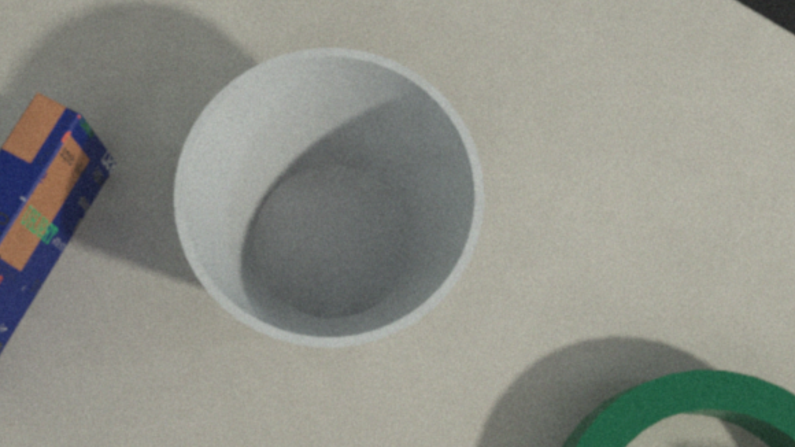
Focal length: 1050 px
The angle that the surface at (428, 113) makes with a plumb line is 11 degrees.
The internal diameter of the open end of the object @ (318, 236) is 8.1 cm.
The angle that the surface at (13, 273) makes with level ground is 90 degrees.
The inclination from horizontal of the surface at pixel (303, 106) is 77 degrees.
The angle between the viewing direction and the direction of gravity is 14 degrees.
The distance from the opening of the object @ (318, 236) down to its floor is 6.2 cm.
